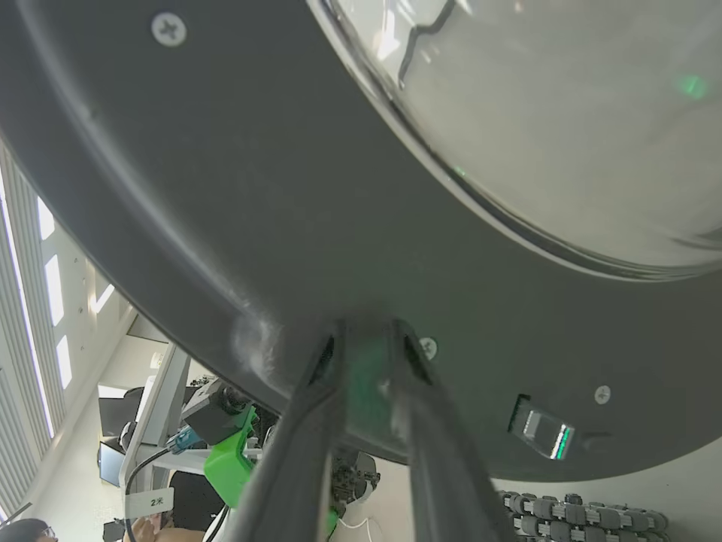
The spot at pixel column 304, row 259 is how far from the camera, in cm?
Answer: approximately 10.5 centimetres
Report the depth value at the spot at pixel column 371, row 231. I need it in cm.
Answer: approximately 10.8 centimetres
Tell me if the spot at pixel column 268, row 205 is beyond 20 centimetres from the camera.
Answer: no
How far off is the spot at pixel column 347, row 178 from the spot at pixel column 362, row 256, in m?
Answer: approximately 0.022 metres
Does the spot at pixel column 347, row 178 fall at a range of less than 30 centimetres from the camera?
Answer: yes
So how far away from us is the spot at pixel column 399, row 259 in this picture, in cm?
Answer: approximately 11.1 centimetres
